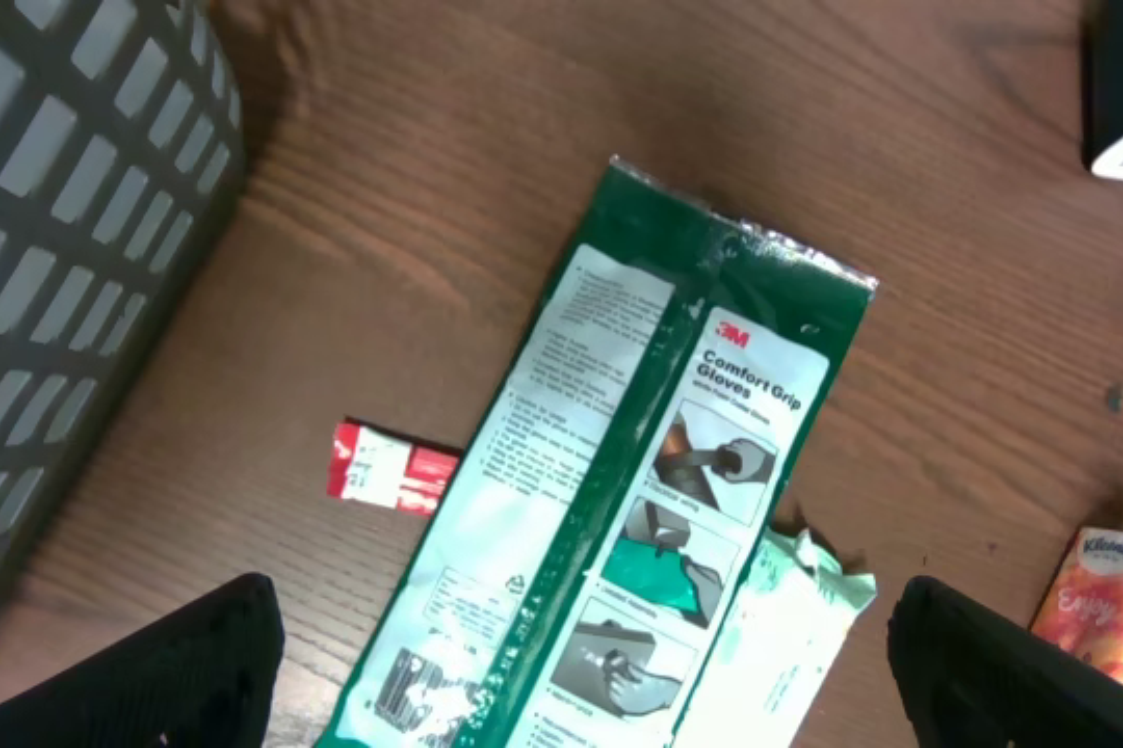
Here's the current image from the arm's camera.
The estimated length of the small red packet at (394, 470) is 2.1 inches.
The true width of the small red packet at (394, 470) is 1.2 inches.
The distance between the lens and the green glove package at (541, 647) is 11.2 inches.
